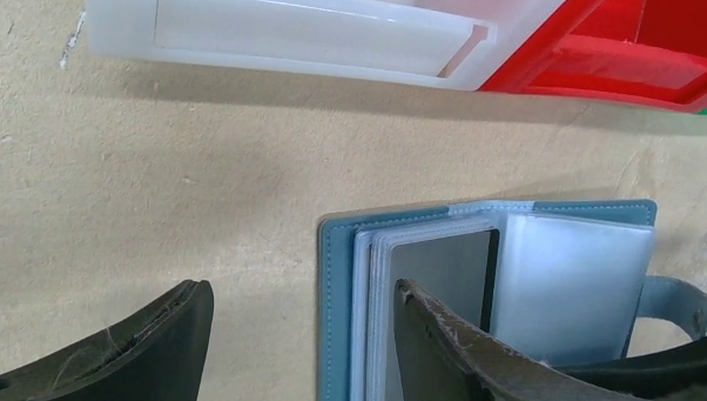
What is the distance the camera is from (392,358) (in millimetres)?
212

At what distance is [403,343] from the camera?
0.433ft

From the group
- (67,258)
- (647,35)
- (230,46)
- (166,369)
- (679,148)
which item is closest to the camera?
(166,369)

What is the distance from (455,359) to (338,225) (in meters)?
0.114

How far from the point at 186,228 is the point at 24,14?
8.0cm

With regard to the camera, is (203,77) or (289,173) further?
(289,173)

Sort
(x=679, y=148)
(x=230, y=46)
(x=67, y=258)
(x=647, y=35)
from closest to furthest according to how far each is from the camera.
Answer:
(x=230, y=46) < (x=67, y=258) < (x=647, y=35) < (x=679, y=148)

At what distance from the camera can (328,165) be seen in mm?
191

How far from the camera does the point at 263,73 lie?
0.564 ft

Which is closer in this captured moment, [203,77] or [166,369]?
[166,369]

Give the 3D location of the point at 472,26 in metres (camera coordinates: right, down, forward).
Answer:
(0.035, -0.051, 0.151)

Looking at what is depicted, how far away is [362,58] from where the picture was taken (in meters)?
0.149

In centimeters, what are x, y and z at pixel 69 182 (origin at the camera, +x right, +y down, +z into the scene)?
(-8.9, -0.6, 15.3)

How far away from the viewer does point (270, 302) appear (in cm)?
19.5

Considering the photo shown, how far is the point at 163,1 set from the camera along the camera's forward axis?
0.115 meters

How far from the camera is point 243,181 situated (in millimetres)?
178

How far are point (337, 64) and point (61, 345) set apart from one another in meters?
0.130

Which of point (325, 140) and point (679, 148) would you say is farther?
point (679, 148)

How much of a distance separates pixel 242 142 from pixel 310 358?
0.095 m

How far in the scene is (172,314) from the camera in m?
0.108

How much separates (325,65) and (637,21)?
6.75 inches

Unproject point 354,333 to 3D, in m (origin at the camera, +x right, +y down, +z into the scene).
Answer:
(0.000, 0.055, 0.208)

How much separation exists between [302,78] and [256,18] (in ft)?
0.171
